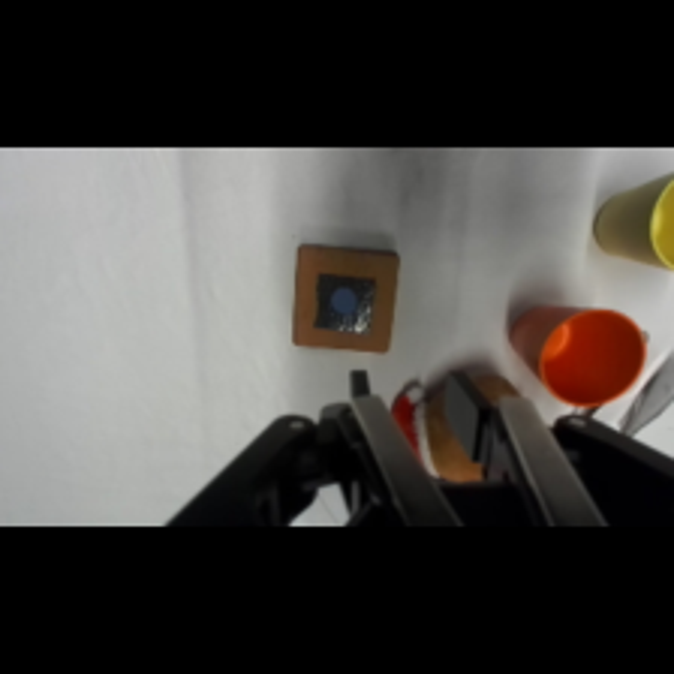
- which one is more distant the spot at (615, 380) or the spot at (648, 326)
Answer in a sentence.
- As for the spot at (615, 380) and the spot at (648, 326), the farther away is the spot at (648, 326).
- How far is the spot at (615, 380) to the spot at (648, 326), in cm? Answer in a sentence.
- The spot at (615, 380) and the spot at (648, 326) are 10.5 cm apart.
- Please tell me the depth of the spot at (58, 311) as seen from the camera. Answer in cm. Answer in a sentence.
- The spot at (58, 311) lies at roughly 36.2 cm from the camera.
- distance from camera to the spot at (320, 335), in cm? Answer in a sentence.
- The spot at (320, 335) is at a depth of 32.6 cm.
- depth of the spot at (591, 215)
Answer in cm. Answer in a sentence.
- In camera coordinates, the spot at (591, 215) has a depth of 33.1 cm.
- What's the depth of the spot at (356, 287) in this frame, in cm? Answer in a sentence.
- Measured from the camera, the spot at (356, 287) is 31.4 cm away.
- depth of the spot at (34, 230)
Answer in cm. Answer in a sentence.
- Looking through the camera, the spot at (34, 230) is about 34.5 cm away.
